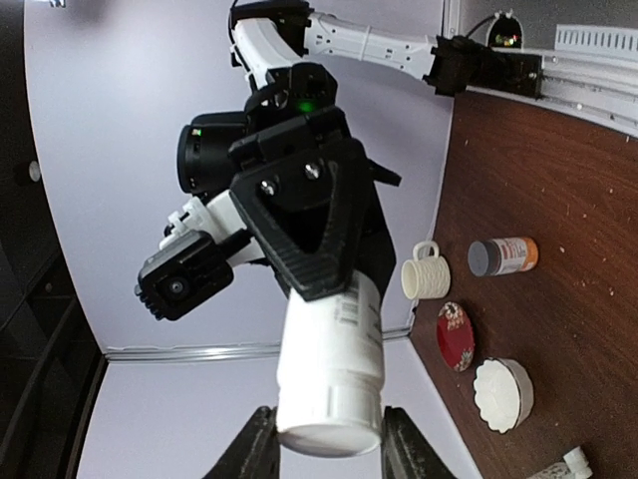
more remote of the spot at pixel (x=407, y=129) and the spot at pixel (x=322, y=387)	The spot at pixel (x=407, y=129)
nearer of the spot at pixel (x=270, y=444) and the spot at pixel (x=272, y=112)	The spot at pixel (x=270, y=444)
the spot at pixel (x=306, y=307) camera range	10.5 cm
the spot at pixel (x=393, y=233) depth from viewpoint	85.6 cm
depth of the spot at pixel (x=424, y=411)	77.9 cm
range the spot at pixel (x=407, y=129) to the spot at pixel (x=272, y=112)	53.4 cm
